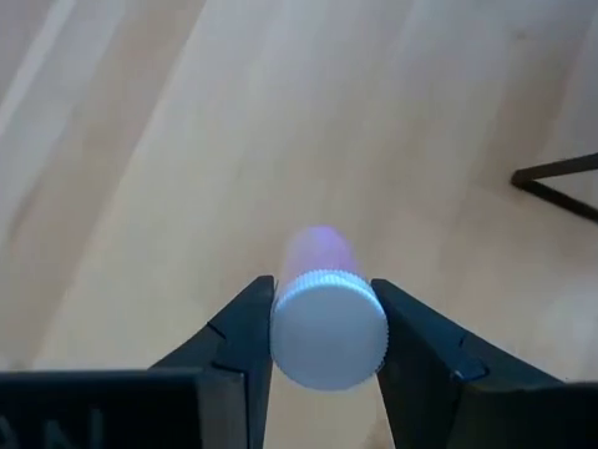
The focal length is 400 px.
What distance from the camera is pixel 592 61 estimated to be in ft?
1.09

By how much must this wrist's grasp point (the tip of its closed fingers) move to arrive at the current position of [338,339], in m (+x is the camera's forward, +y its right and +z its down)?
(-0.023, 0.001, 0.005)

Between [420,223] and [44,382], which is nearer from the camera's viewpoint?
[44,382]

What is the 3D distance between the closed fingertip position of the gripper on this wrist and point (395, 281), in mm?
204

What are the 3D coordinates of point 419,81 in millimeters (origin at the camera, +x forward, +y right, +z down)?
(313, 93, -110)

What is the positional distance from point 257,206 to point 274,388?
0.429ft

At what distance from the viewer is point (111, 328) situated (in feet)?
0.90

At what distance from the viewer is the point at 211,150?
0.29m

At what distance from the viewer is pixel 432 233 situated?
308 millimetres

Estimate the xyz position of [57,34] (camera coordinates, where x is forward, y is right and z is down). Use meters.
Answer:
(0.280, -0.171, -0.134)

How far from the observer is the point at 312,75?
0.30 m

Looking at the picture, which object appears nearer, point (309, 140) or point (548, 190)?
point (309, 140)

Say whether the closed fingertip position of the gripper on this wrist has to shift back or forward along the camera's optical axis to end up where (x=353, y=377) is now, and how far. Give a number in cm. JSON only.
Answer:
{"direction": "back", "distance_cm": 2.1}

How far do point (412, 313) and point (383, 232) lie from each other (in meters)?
0.23

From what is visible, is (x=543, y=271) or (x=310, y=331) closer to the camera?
(x=310, y=331)

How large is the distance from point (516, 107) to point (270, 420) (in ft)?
1.00

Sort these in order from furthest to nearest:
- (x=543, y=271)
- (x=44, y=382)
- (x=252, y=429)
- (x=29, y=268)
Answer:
1. (x=543, y=271)
2. (x=29, y=268)
3. (x=252, y=429)
4. (x=44, y=382)

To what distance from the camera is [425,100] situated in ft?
1.03

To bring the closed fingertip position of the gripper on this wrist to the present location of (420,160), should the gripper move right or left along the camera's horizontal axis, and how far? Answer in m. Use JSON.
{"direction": "right", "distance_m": 0.085}

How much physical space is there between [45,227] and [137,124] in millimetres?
95

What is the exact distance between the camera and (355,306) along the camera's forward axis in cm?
8.6

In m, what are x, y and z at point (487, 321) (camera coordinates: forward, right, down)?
(0.310, 0.144, 0.074)

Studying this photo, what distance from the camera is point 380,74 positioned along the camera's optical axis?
0.31 meters

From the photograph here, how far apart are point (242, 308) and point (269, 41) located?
0.27m

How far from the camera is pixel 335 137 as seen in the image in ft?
0.99

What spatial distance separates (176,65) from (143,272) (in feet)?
0.49

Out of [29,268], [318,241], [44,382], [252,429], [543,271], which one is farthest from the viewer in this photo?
[543,271]
